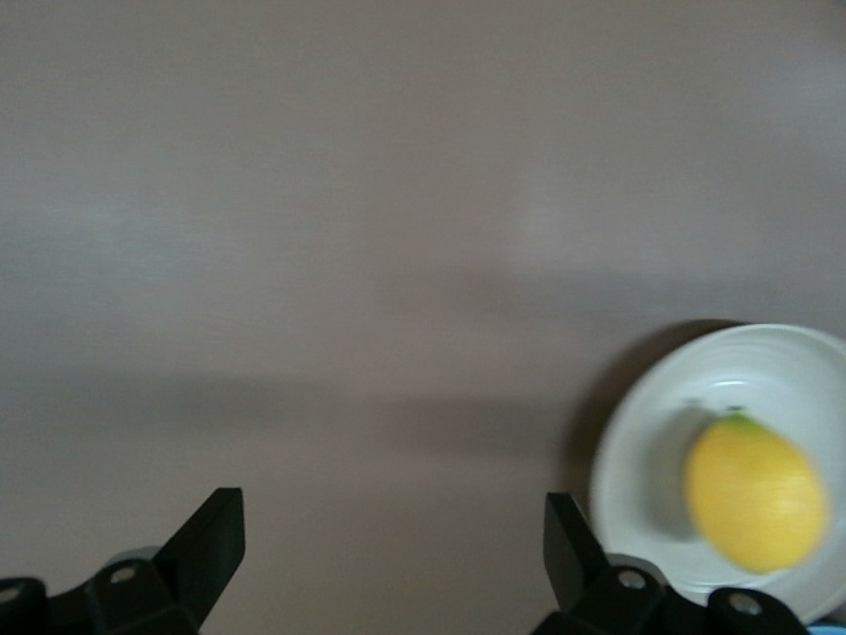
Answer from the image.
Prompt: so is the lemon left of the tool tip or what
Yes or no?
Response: No.

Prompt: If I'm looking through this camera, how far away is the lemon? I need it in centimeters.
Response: It's roughly 26.3 centimetres from the lens.

